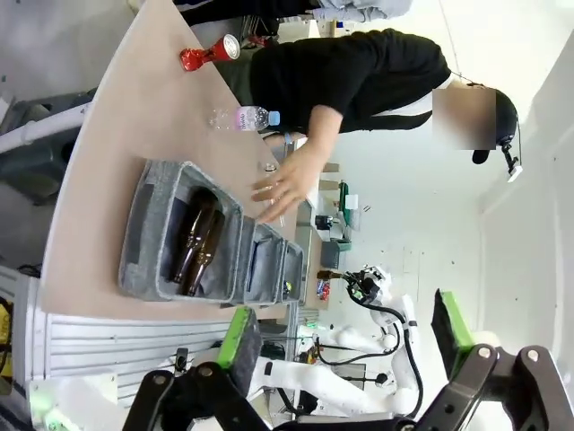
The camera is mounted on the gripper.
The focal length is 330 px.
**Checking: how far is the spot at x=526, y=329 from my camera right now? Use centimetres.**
216.8

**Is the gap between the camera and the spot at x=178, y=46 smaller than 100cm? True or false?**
True

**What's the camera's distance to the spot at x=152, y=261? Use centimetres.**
46.2

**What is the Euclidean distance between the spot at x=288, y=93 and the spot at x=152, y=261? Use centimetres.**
71.0

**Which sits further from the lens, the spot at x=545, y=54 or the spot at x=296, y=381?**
spot at x=545, y=54

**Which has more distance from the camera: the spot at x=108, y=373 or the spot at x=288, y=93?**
spot at x=288, y=93

